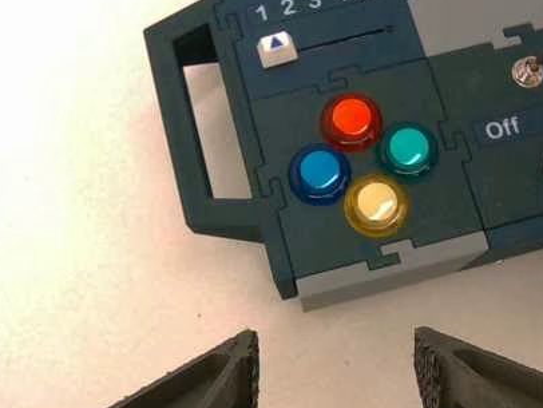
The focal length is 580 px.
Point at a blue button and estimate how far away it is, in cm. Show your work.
Position in the image: (318, 169)
Edges: (290, 175), (349, 175)
Apparent size = 349 - 290 = 59 px
True size ~ 3.0 cm
Depth = focal length * true size / apparent size = 580 * 3.0 / 59 = 29.5 cm
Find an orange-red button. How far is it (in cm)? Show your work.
Position in the image: (349, 118)
Edges: (321, 122), (381, 122)
Apparent size = 381 - 321 = 60 px
True size ~ 3.2 cm
Depth = focal length * true size / apparent size = 580 * 3.2 / 60 = 30.9 cm
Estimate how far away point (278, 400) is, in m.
0.371
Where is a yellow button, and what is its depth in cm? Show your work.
Position in the image: (377, 198)
Edges: (345, 206), (407, 206)
Apparent size = 407 - 345 = 62 px
True size ~ 3.2 cm
Depth = focal length * true size / apparent size = 580 * 3.2 / 62 = 29.9 cm
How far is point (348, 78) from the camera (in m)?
0.316
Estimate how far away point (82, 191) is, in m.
0.402
